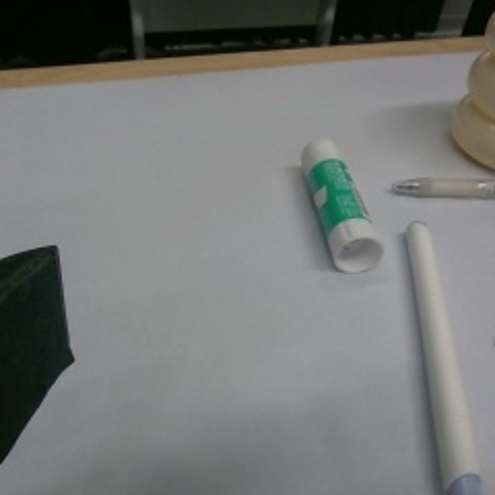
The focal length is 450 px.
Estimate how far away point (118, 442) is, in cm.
16.2
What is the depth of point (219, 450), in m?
0.162
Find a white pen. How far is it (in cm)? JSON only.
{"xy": [425, 188], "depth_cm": 28.1}
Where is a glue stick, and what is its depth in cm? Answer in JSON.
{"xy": [343, 217], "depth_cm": 22.7}
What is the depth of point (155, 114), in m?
0.347
